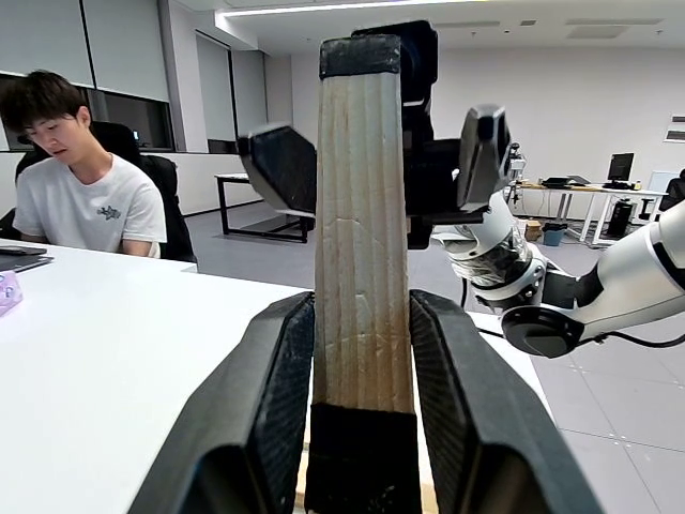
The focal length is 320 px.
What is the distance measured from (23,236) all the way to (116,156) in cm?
38.7

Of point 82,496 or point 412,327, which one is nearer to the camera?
point 412,327

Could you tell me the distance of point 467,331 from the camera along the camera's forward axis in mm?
71

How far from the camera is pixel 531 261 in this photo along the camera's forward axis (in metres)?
0.317

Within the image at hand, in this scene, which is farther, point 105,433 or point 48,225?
point 48,225

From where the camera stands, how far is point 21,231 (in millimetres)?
998

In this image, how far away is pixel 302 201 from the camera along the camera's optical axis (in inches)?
6.31

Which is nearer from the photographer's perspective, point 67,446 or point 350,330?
point 350,330

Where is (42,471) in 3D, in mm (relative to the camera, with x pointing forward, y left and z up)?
(293, 286, -179)

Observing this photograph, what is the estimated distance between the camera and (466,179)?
5.60 inches

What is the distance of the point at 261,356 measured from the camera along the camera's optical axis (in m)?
0.065

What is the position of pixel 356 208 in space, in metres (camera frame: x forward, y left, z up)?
(0.099, -0.002, 0.021)

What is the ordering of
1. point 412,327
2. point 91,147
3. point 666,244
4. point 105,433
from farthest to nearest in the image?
point 91,147 > point 105,433 > point 666,244 > point 412,327

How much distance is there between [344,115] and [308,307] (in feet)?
0.210

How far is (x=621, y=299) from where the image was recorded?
0.912ft

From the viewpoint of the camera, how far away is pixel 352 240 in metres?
0.097

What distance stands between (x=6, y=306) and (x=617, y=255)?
0.854m

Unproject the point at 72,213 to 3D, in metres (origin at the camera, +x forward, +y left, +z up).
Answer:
(0.967, 0.833, 0.191)

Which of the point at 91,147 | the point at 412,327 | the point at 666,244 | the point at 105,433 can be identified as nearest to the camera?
the point at 412,327

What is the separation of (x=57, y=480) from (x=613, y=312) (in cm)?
52.0

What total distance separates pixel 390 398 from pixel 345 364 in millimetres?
15

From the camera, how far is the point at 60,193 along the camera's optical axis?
95.2cm
